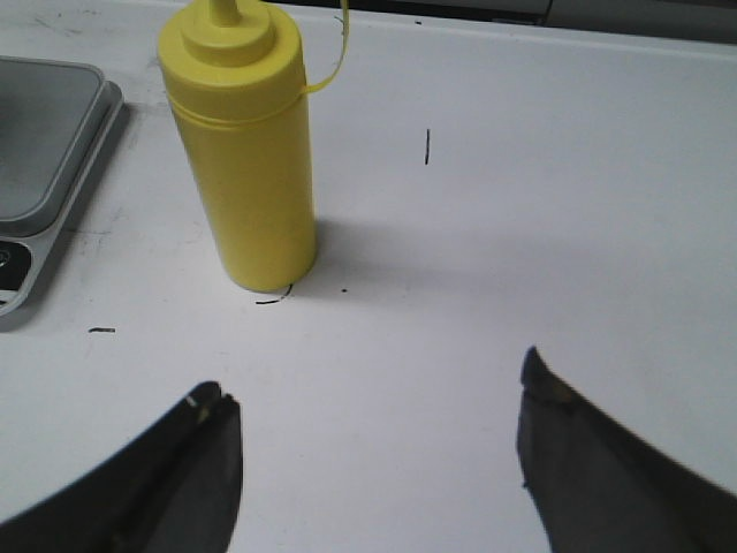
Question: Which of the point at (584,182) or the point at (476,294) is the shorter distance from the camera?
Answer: The point at (476,294).

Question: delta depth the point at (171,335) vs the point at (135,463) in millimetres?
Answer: It's 263 millimeters farther away.

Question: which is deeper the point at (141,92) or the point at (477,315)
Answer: It's the point at (141,92).

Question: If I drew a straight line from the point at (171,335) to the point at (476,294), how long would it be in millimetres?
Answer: 193 millimeters or so.

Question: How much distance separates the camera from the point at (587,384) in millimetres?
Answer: About 338 millimeters.

